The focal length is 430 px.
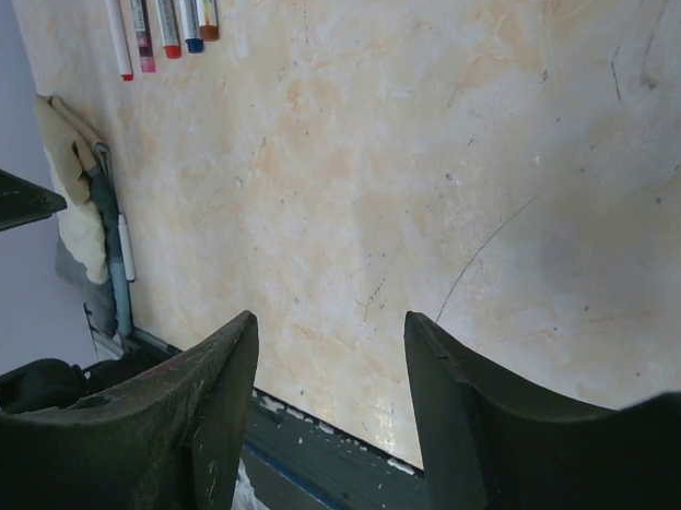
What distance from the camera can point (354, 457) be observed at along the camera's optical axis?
0.889 feet

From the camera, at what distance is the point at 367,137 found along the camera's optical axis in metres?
0.203

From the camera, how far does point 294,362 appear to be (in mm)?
298

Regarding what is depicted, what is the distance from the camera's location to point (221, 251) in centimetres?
33.7

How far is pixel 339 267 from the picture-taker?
0.240 m

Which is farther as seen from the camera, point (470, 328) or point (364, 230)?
point (364, 230)

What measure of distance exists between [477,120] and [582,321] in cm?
8.4

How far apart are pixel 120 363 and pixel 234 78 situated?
1.307 ft

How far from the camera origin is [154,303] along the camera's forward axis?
0.480 m

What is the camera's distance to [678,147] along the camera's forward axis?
12.1 cm

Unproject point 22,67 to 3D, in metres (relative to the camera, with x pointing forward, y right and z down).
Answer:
(0.657, -0.487, -0.288)

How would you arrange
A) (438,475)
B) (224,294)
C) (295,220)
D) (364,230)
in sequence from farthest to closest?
(224,294), (295,220), (364,230), (438,475)

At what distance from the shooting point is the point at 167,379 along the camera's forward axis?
0.280 ft

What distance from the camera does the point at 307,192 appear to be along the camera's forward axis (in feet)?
0.800

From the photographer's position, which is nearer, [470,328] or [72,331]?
[470,328]

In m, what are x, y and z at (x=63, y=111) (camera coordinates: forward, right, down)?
(0.508, -0.329, -0.170)

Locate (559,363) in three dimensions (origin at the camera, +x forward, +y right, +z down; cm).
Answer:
(16.2, 8.4, 4.1)

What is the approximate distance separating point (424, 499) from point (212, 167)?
0.257 metres

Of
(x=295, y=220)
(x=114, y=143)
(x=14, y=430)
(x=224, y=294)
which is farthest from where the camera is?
(x=114, y=143)

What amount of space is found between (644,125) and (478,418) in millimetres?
108

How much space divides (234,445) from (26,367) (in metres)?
0.456

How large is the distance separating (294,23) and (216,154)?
117 mm

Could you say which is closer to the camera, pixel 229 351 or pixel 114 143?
pixel 229 351
